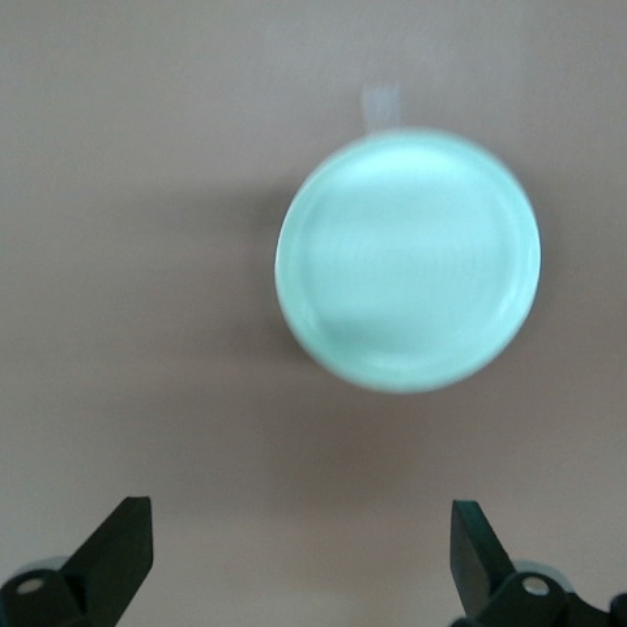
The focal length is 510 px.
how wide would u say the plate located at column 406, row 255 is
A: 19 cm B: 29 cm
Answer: A: 19 cm
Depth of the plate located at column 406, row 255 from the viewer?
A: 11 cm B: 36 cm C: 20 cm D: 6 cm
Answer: B: 36 cm
